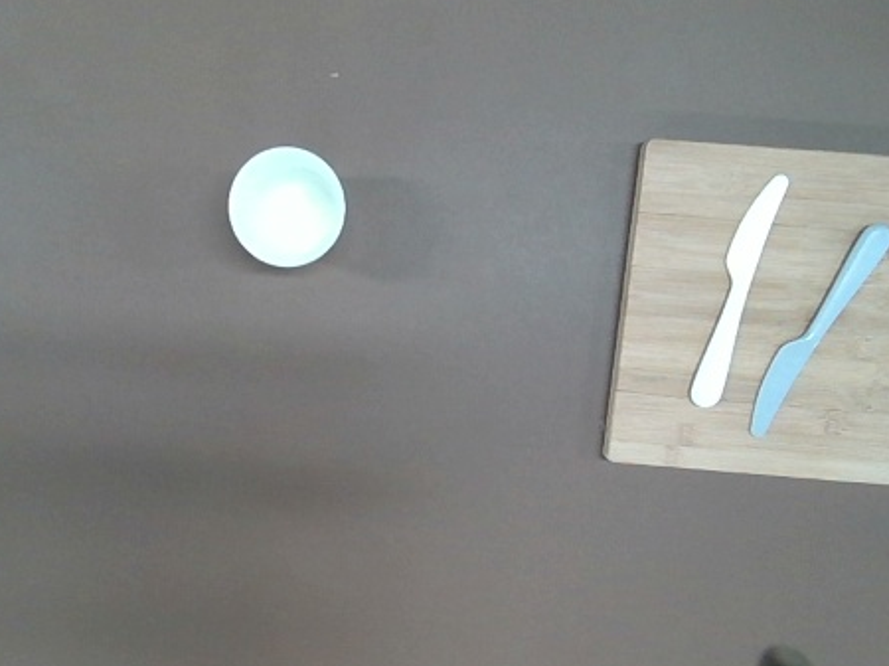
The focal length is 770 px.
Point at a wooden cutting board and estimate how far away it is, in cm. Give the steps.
Location: (864, 419)
Edge pixels: (809, 476), (833, 153)
Apparent span = √((833 − 809)² + (476 − 153)²) = 324 px
Physical span ≈ 23.7 cm
Depth = focal length × physical span ÷ apparent span = 770 × 23.7 ÷ 324 = 56.3 cm
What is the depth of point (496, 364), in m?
0.589
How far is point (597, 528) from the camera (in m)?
0.607
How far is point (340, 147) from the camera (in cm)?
56.8
